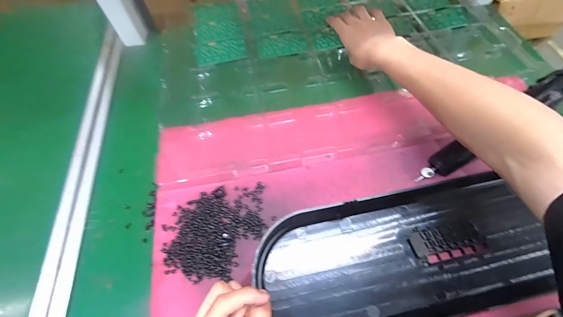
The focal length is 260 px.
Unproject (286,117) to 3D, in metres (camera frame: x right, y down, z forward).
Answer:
(0.009, -0.067, 0.422)

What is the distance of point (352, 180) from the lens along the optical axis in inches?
14.35

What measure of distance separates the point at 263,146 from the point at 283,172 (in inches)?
2.11

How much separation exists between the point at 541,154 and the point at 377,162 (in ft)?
0.578

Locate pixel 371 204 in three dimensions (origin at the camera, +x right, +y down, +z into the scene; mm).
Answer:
(119, 61, 341)

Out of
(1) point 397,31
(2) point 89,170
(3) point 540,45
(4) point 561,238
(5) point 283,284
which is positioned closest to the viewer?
(4) point 561,238

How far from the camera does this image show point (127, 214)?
14.06 inches

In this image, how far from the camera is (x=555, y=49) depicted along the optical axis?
1623 mm

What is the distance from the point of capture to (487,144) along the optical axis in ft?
0.867

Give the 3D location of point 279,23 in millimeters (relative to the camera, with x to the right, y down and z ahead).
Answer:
(-5, -282, 541)

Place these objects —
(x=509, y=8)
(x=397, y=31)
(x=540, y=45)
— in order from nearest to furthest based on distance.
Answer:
(x=397, y=31) < (x=509, y=8) < (x=540, y=45)

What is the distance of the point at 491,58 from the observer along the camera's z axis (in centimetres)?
48.0

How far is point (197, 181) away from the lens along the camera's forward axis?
0.370 m

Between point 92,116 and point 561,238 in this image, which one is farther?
point 92,116

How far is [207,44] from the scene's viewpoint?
505mm

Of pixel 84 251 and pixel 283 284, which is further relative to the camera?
pixel 84 251

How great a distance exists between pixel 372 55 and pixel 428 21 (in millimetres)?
253

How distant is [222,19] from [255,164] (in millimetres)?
352

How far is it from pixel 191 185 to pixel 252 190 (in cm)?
8.8

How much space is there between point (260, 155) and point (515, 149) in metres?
0.290

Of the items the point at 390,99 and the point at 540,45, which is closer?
the point at 390,99

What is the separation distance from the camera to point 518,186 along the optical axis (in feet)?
0.776

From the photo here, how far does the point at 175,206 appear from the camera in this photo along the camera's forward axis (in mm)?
353
